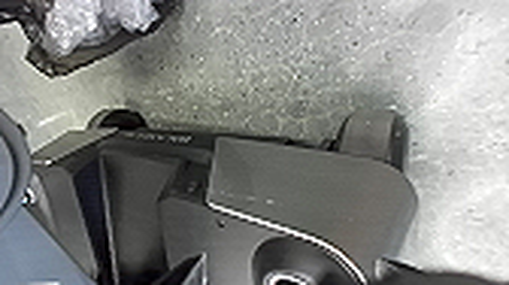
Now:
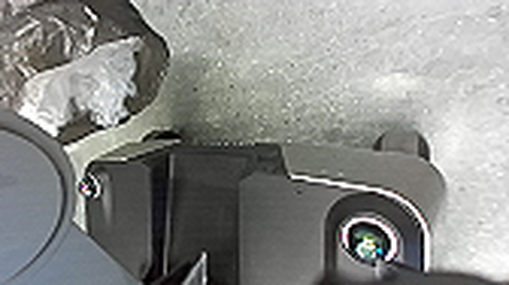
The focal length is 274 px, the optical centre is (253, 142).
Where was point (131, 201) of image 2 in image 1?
[68, 207]
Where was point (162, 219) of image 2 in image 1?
[104, 225]
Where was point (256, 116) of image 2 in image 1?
[210, 88]
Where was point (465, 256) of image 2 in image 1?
[449, 243]
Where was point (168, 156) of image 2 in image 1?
[97, 154]
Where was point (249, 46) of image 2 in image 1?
out of view
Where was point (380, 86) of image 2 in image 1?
[351, 45]
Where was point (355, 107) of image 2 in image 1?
[322, 74]
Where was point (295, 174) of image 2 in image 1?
[214, 201]
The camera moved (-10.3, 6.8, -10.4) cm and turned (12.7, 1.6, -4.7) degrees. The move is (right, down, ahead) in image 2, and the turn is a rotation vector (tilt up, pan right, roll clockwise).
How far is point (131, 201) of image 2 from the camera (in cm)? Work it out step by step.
In image 1: (68, 207)
Lens distortion: small
Without the rotation = (68, 207) rotated by (-12.7, -1.6, 4.7) degrees = (34, 260)
Shift in x = 34 - 131 = -97 px
Pixels from centre = 34 - 253 = -219 px
Depth = (focal length * move right - pixels from centre * move ahead) / shift = (274 * (-10.3) - (-219) * (-10.4)) / (-97) = (-2822.2 - 2277.6) / (-97) = -5099.8 / (-97) = 52.6 cm
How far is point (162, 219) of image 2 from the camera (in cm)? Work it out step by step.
In image 1: (104, 225)
Lens distortion: small
Without the rotation = (104, 225) rotated by (-12.7, -1.6, 4.7) degrees = (69, 284)
Shift in x = 69 - 162 = -93 px
Pixels from centre = 69 - 253 = -184 px
Depth = (focal length * move right - pixels from centre * move ahead) / shift = (274 * (-10.3) - (-184) * (-10.4)) / (-93) = (-2822.2 - 1913.6) / (-93) = -4735.8 / (-93) = 50.9 cm
